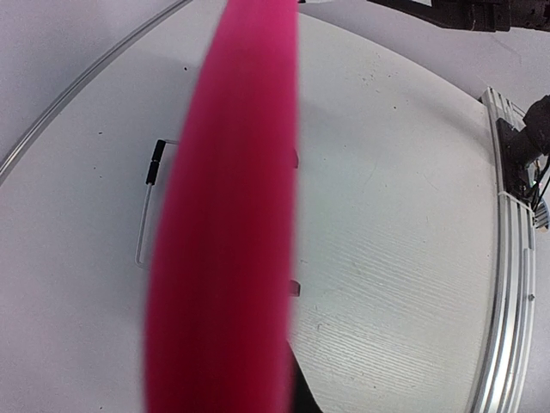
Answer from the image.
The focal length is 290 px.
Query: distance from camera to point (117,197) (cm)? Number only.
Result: 32.1
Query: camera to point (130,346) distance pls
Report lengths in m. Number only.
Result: 0.252
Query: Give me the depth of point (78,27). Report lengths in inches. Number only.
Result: 14.3
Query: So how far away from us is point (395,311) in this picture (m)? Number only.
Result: 0.301
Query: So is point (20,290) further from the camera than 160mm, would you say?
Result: yep
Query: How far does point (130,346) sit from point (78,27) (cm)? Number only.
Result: 49.0
